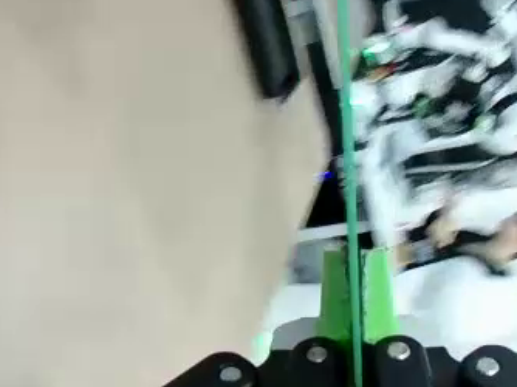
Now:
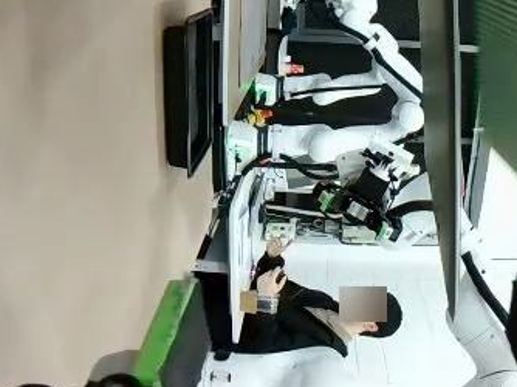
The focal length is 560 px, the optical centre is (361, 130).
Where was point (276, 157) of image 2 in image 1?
[397, 108]
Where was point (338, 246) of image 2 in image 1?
[490, 193]
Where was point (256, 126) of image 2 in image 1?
[372, 83]
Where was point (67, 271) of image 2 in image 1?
[166, 176]
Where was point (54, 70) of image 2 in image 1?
[120, 13]
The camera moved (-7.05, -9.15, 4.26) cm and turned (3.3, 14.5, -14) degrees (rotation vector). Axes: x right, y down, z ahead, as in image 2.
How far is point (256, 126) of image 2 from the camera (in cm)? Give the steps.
In image 1: (372, 83)
Lens distortion: small
With the camera's turn undone = (372, 83) rotated by (-3.3, -14.5, 14) degrees = (237, 101)
Disparity in y = 101 − 126 = -25 px
Pixels from centre = 101 − 130 = -29 px
Depth = (focal length × move down − pixels from centre × move ahead) ÷ disparity = (560 × (-9.15) − (-29) × 4.26) ÷ (-25) = (-5124 − (-123.54)) ÷ (-25) = -5000.46 ÷ (-25) = 200.0 cm
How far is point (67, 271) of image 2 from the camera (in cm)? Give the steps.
In image 1: (166, 176)
Lens distortion: too large to triangulate
Depth by eye ≈ 35.3 cm
